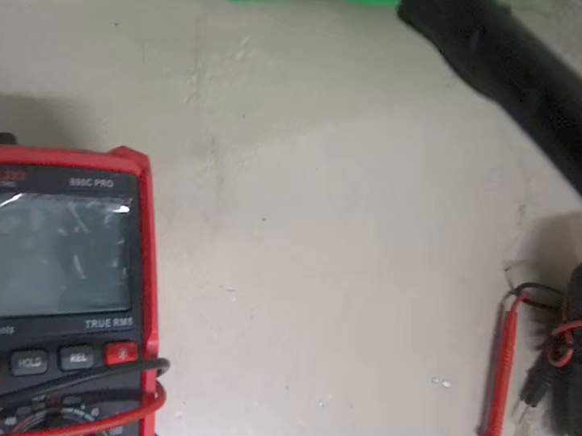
**Question:** Checking: how far is point (202, 350) from my camera right now, in centimeters?
**Answer:** about 24.6 cm

**Question:** Distance of point (520, 281) from the lens, in centimeters?
**Answer:** about 38.9 cm

**Question:** Distance from camera to point (456, 202): does it exceed 80 cm? Return a boolean.
**Answer:** false

**Question:** Estimate how far point (456, 202) lies from point (456, 244) in the physical scene. I need it in centimeters.
**Answer:** about 2.3 cm

**Question:** Now determine: point (64, 374) or point (456, 244), which is farther from the camera?
**Answer:** point (456, 244)

**Question:** Going by depth from the camera, is point (571, 140) the nearer one relative to point (426, 390)? Return a boolean.
**Answer:** true

**Question:** distance from point (64, 374) to point (426, 390), in centimeters?
**Answer:** about 23.0 cm

**Question:** What is the Euclidean distance between point (520, 281) and point (202, 350), in centimeters?
**Answer:** about 23.1 cm

